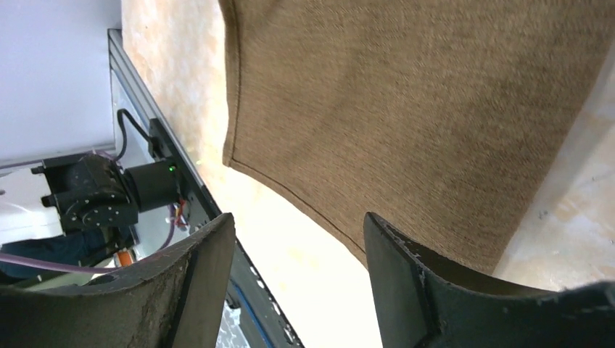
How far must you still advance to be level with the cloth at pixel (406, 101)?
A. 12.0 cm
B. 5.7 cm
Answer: B
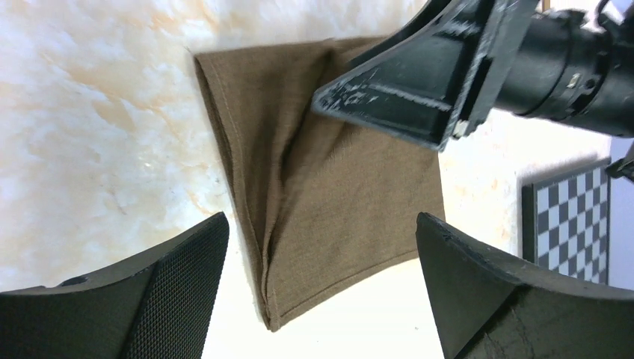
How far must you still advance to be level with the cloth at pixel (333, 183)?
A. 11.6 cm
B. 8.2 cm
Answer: A
